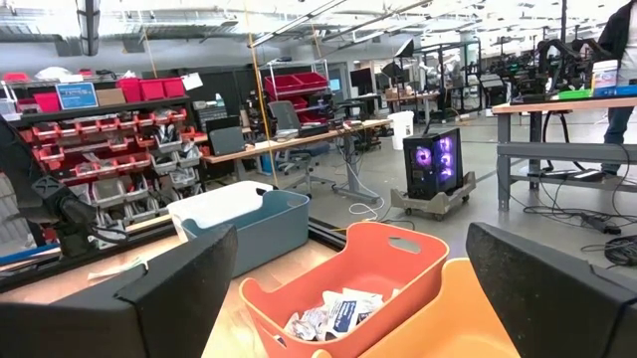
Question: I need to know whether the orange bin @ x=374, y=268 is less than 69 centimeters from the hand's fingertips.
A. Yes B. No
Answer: A

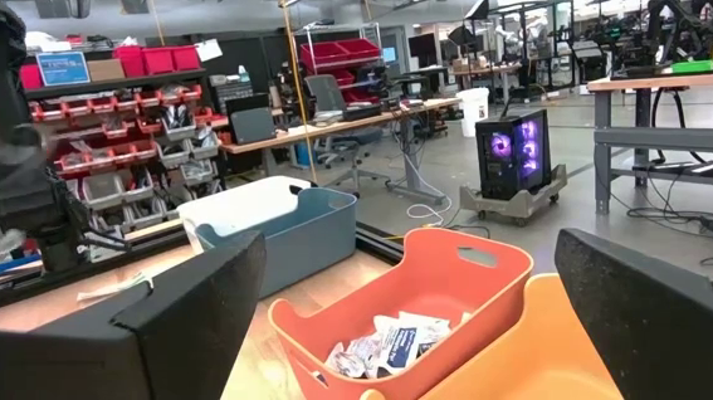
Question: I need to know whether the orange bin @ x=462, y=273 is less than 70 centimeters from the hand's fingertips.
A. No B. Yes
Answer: B

